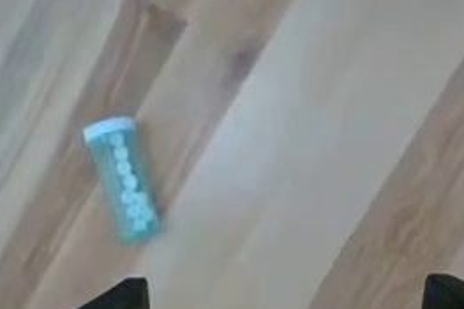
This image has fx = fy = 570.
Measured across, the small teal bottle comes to 0.024 m.
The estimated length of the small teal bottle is 0.066 m.
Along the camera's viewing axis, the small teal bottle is 0.292 m out.
